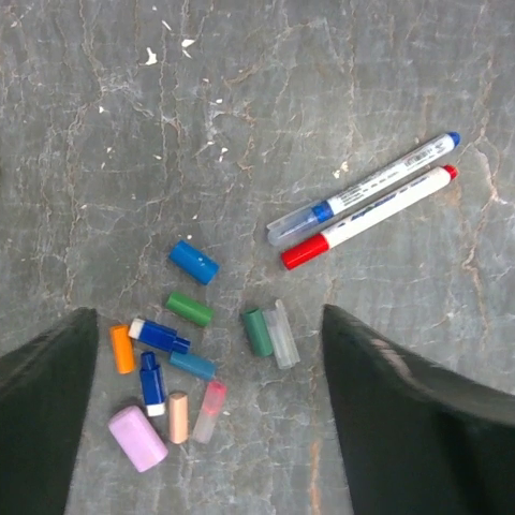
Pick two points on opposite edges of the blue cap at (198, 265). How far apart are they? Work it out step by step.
Physical size ≈ 3.0 cm
Edge pixels: (174, 247), (212, 276)
Size in the image = √((212 − 174)² + (276 − 247)²) = 48 px
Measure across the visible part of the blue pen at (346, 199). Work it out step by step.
Physical size ≈ 13.3 cm
Edge pixels: (270, 240), (459, 141)
Size in the image = √((459 − 270)² + (240 − 141)²) = 213 px
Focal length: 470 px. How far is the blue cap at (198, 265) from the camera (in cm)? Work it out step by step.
Depth = focal length × physical size / size in the image = 470 × 3.0 / 48 = 29.4 cm
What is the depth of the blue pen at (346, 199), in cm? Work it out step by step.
Depth = focal length × physical size / size in the image = 470 × 13.3 / 213 = 29.3 cm
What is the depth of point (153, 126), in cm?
30.1
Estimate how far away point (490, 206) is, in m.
0.301
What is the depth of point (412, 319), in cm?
30.7
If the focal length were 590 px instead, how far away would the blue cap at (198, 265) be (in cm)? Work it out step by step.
Depth = focal length × physical size / size in the image = 590 × 3.0 / 48 = 36.9 cm
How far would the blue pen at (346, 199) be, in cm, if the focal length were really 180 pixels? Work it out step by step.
Depth = focal length × physical size / size in the image = 180 × 13.3 / 213 = 11.2 cm
